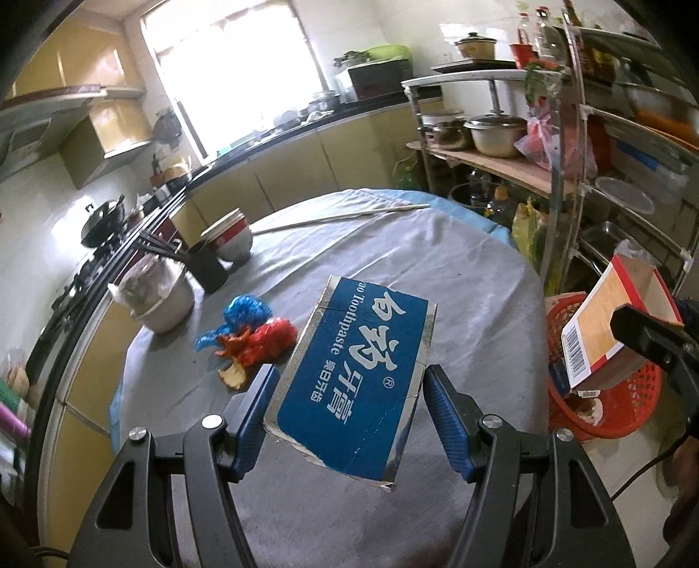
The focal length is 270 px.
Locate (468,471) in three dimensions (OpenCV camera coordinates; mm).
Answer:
(35, 50, 61)

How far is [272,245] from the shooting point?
620 millimetres

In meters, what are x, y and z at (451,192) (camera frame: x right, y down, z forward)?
(0.430, -0.450, 1.008)

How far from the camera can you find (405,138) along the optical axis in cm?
143.9

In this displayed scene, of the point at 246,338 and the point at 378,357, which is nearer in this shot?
the point at 378,357

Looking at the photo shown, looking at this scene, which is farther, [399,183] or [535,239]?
[399,183]

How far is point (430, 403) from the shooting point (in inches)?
4.07

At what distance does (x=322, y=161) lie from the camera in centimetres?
143.5

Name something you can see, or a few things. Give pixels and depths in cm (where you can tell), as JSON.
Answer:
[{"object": "blue bag", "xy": [247, 308], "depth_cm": 37.5}, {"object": "blue toothpaste box", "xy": [354, 376], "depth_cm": 10.2}, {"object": "carton", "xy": [593, 324]}, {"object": "steel pot", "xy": [162, 297], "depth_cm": 45.6}, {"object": "red bag", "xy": [273, 339], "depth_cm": 34.3}, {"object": "grey-clothed round table", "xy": [459, 280], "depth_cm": 36.1}]

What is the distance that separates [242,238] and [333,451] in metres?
0.579

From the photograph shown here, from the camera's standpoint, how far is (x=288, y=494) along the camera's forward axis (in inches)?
8.73

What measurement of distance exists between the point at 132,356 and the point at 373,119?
1631 mm

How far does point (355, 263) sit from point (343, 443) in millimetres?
392

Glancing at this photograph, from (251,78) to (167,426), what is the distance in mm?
2220

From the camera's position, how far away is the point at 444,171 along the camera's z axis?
1.167 meters

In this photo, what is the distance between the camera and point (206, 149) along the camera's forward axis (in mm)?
1675

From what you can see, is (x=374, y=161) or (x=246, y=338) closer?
(x=246, y=338)

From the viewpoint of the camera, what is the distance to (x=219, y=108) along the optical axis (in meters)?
1.494
